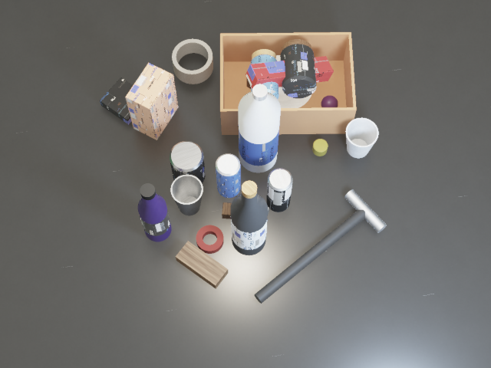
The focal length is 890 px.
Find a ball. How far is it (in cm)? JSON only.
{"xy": [329, 102], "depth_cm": 205.8}
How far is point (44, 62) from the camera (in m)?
2.147
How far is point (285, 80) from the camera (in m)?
1.974
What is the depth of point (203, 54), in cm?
214.7
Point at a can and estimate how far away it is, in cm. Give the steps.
Pixel: (279, 189)
Opposite edges: (267, 189), (291, 191)
Span in the image = √((291 - 267)² + (191 - 189)²) = 24 px
Physical span ≈ 5.3 cm
Distance = focal length · physical span / span in the image = 890 · 5.3 / 24 = 196.5 cm
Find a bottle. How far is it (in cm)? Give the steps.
Pixel: (258, 129)
Opposite edges: (238, 128), (278, 128)
Span in the image = 278 - 238 = 40 px
Physical span ≈ 8.4 cm
Distance = focal length · physical span / span in the image = 890 · 8.4 / 40 = 186.9 cm
